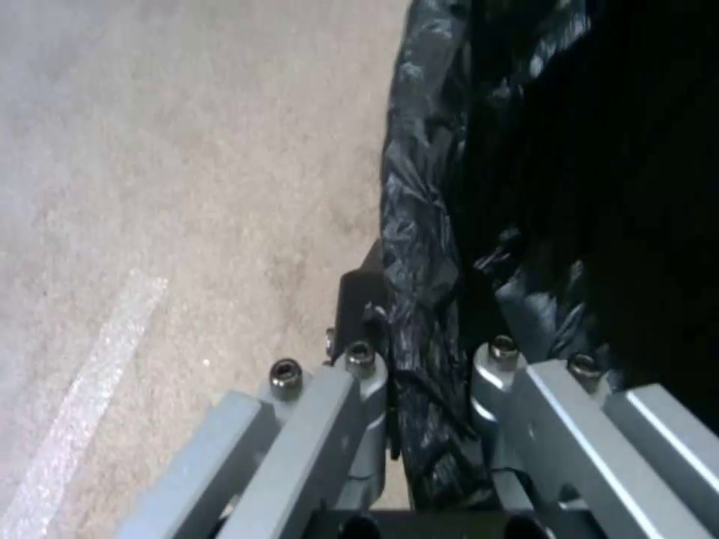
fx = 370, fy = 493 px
Which of the spot at (59, 108) and the spot at (124, 405) is the camera farther from? spot at (59, 108)
Find the distance between the spot at (59, 108) and the spot at (30, 427). (Unit: meters) 0.306
Assess if the spot at (416, 112) is at a larger distance from the camera than the spot at (143, 165). No
Give the depth of the spot at (309, 228) relative to the camera. (Unit: meters) 0.386
Camera distance of the spot at (30, 427), in meters? 0.347
How far away does the spot at (150, 323) sit from the point where this was shot, in meters? 0.368
The spot at (309, 228) to the spot at (150, 323), how far, in meters? 0.174
